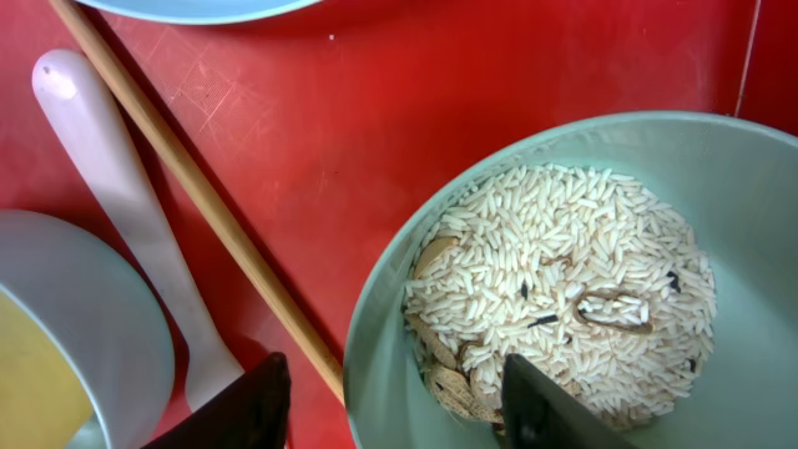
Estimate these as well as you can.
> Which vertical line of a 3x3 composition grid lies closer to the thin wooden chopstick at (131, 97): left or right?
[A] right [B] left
[B]
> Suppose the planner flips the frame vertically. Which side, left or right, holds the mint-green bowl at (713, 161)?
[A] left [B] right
[B]
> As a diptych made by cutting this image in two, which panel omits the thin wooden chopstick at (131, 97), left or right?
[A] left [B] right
[B]
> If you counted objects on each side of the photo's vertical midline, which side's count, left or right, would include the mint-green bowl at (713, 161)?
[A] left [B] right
[B]
